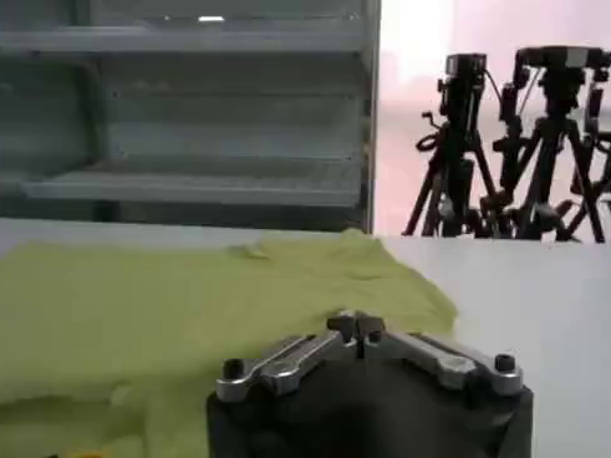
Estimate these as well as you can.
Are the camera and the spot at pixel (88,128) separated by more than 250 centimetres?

No.

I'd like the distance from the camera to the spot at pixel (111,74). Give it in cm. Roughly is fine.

Somewhere near 141 centimetres.

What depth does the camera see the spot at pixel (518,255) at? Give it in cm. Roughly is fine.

Approximately 51 centimetres.

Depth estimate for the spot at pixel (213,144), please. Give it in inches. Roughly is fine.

It's roughly 56 inches from the lens.

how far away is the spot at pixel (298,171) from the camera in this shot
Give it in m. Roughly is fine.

It's 1.24 metres away.

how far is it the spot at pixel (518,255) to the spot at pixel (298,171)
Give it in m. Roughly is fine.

That's roughly 0.82 metres.

